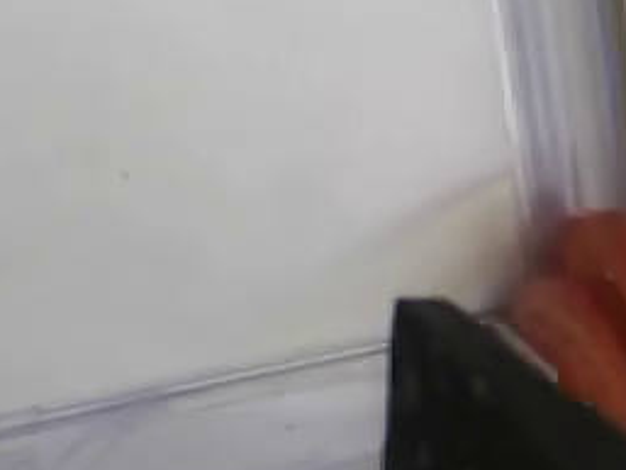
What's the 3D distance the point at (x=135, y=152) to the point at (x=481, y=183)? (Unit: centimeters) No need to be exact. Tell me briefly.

The point at (x=135, y=152) and the point at (x=481, y=183) are 9 centimeters apart.

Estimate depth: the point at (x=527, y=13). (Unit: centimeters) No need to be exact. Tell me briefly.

The distance between the lens and the point at (x=527, y=13) is 30 centimeters.

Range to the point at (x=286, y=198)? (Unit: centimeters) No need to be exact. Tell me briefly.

The estimated depth of the point at (x=286, y=198) from the camera is 30 centimeters.

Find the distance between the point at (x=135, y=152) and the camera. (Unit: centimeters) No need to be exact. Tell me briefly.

The camera is separated from the point at (x=135, y=152) by 29 centimeters.

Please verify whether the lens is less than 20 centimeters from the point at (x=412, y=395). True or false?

True

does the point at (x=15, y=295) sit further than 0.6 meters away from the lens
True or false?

False

